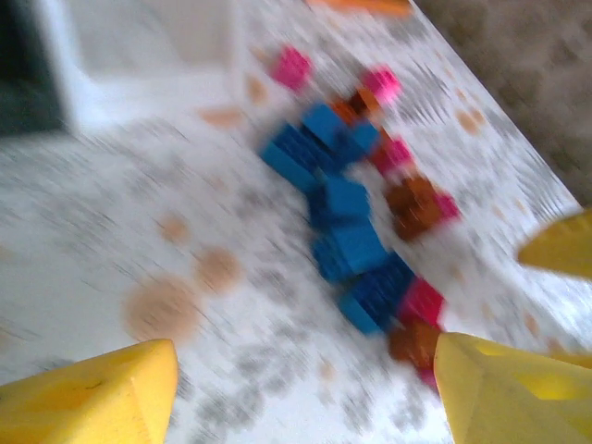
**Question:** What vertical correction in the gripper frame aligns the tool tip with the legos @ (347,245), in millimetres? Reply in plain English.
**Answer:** You'd move 53 millimetres down.

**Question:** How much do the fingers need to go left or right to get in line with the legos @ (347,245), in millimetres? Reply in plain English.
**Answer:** Roughly 31 millimetres right.

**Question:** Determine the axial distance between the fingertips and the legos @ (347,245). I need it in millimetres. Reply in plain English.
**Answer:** About 151 millimetres, forward only.

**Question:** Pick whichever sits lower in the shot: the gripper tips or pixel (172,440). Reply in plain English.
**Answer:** In the shot, pixel (172,440) appears lower than the gripper tips.

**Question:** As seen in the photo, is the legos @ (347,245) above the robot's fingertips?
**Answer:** Yes.

